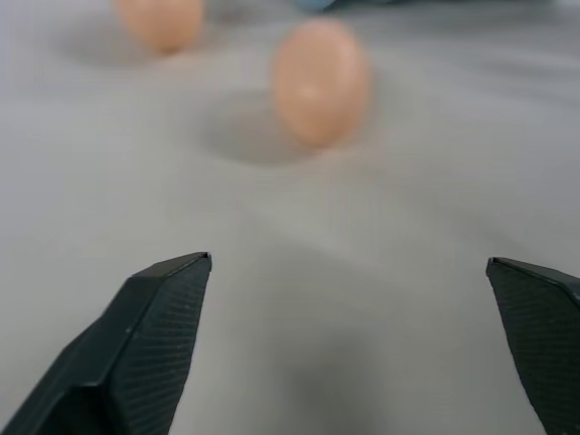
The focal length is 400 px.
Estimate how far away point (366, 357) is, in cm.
11.1
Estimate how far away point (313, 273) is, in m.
0.124
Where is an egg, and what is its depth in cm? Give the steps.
Pixel: (166, 25)
Edge pixels: (126, 26), (200, 26)
Size in pixels = 200 - 126 = 74 px
Actual size ~ 3.3 cm
Depth = focal length * actual size / size in pixels = 400 * 3.3 / 74 = 17.8 cm
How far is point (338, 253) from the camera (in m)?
0.130
